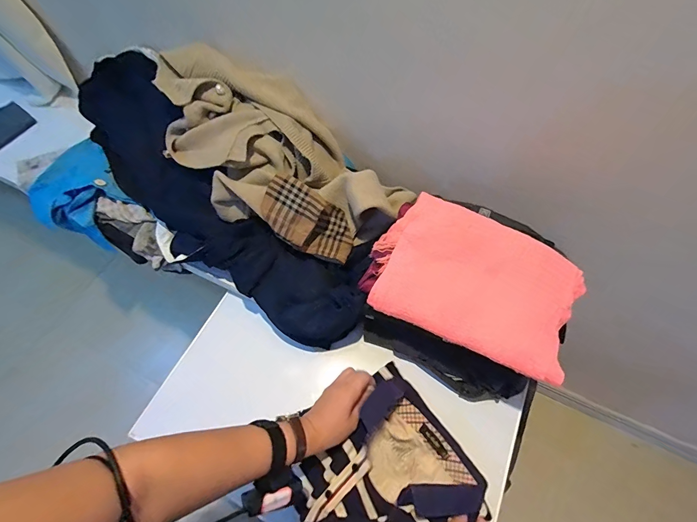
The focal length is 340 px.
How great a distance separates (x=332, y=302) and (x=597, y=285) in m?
1.14

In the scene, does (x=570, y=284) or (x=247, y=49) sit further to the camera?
(x=247, y=49)

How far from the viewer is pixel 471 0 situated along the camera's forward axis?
610 mm

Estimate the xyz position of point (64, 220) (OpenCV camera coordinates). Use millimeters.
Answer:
(-626, -89, 757)

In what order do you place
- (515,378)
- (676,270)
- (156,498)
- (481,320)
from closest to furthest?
(156,498) < (481,320) < (515,378) < (676,270)

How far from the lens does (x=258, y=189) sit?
0.58 m

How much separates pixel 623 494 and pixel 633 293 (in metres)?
0.67

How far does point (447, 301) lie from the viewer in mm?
515

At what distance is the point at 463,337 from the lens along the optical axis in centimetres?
49.4

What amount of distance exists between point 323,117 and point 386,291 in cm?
36.1

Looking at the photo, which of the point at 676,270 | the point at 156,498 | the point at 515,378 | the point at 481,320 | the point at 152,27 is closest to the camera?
the point at 156,498

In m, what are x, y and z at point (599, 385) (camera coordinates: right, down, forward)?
(0.913, 0.453, 1.247)

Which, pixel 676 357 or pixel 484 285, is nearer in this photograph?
pixel 484 285

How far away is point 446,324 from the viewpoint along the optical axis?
0.51 m

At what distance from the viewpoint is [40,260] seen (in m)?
1.42

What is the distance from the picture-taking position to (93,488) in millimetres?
274

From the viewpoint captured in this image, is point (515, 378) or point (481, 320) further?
point (515, 378)

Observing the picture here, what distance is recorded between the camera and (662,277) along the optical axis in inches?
45.00

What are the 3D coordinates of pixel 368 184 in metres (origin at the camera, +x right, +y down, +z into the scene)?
(0.034, -0.128, 0.573)

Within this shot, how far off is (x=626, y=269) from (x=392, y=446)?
3.730 feet

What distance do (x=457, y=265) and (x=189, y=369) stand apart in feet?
1.70

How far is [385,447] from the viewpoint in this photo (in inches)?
20.30

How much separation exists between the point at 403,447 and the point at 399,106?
618mm
